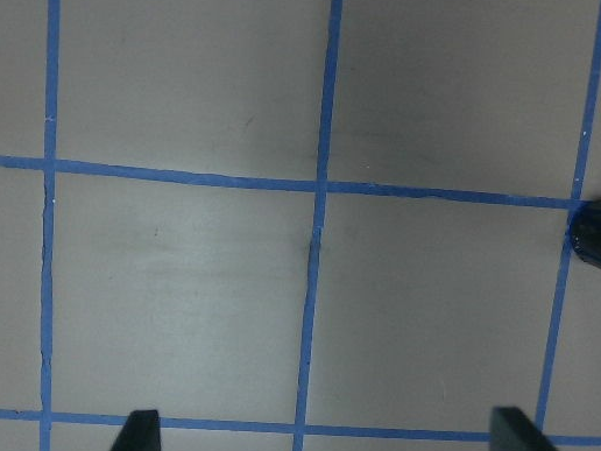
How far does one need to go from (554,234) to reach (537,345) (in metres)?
0.110

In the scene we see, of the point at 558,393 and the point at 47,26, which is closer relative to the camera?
the point at 47,26

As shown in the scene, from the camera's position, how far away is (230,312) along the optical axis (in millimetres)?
503

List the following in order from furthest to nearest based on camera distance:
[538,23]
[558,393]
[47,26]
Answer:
[558,393] > [538,23] > [47,26]

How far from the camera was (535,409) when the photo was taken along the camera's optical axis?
1.796ft

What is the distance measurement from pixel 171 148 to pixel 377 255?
0.699 ft

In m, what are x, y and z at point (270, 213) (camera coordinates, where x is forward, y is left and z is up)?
(0.493, 0.027, 0.011)

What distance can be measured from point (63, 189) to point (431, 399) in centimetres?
40.1

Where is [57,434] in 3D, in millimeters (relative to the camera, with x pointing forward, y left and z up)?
(506, 232, -199)

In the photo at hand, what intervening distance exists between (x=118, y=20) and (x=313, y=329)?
32.7cm

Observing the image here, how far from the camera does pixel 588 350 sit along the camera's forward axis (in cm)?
54.3

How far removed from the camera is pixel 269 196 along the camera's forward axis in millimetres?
490

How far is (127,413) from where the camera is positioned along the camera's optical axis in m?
0.509

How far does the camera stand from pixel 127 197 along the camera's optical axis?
47.8cm

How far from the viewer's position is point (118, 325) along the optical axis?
0.496 m

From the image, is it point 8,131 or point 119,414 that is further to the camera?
point 119,414

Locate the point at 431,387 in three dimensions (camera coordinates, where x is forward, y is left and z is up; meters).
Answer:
(0.534, -0.128, -0.159)

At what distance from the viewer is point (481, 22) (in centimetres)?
48.4

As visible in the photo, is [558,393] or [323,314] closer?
[323,314]

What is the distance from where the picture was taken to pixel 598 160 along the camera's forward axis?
51.5 cm

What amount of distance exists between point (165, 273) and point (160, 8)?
232mm

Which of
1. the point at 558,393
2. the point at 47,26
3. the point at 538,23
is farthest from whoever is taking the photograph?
the point at 558,393

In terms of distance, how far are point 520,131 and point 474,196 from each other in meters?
0.072
